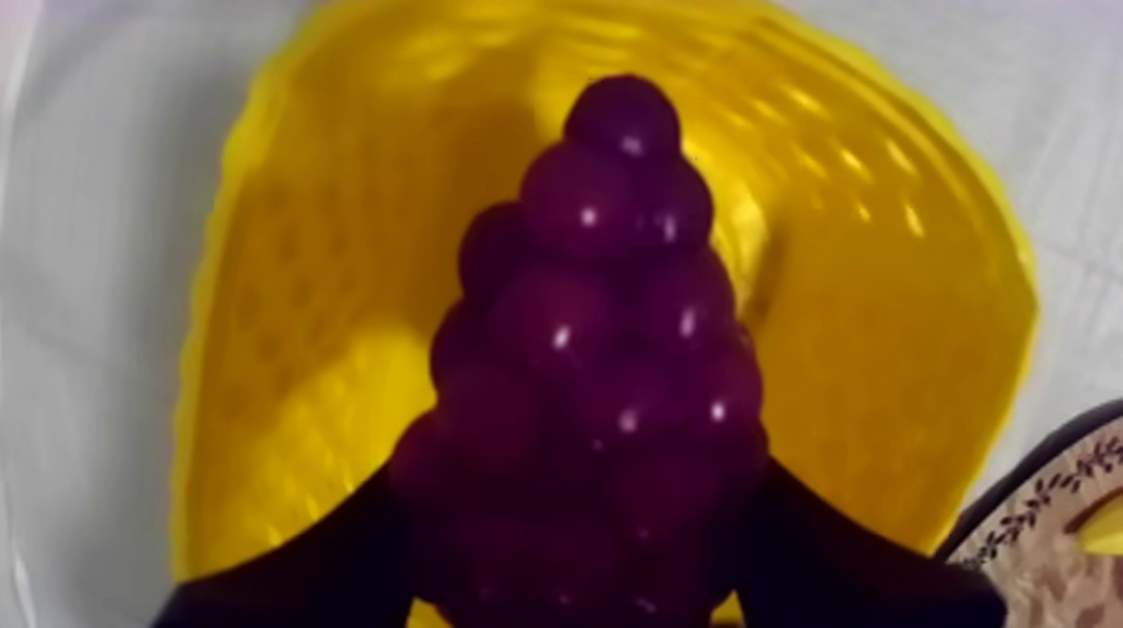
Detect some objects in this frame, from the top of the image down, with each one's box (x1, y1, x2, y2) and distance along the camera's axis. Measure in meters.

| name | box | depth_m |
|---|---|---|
| yellow object | [174, 0, 1036, 578] | 0.178 |
| patterned plate | [938, 399, 1123, 628] | 0.250 |

